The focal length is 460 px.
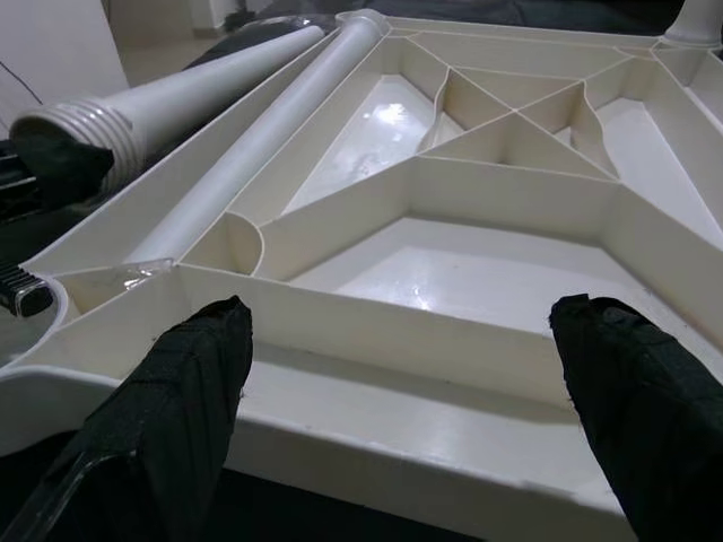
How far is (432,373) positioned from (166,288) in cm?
9.5

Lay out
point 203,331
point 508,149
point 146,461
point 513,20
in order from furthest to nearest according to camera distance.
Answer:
point 513,20
point 508,149
point 203,331
point 146,461

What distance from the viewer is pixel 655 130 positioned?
0.34 m

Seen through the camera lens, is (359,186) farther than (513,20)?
No

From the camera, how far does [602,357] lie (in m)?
0.08

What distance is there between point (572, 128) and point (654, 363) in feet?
0.96

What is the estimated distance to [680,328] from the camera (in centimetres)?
18.3

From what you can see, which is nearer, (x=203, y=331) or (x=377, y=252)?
(x=203, y=331)

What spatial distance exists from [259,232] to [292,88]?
0.502 feet

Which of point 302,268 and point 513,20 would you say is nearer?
point 302,268

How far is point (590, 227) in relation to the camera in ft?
0.73

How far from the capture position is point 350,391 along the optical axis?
15.7cm

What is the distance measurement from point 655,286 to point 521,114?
119 mm

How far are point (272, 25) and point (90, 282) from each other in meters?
0.51

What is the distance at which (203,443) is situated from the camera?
7.5 centimetres

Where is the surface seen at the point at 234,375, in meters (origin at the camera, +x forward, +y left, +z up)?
(0.091, 0.026, -0.022)

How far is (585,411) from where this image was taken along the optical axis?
0.09 metres

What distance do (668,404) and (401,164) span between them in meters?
0.17

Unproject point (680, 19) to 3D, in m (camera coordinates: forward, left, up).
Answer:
(0.411, -0.281, 0.221)

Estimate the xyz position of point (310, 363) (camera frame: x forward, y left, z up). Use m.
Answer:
(0.165, 0.020, -0.034)

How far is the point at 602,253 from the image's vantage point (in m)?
0.22

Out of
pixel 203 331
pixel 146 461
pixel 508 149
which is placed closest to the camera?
pixel 146 461

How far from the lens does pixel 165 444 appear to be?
0.207ft
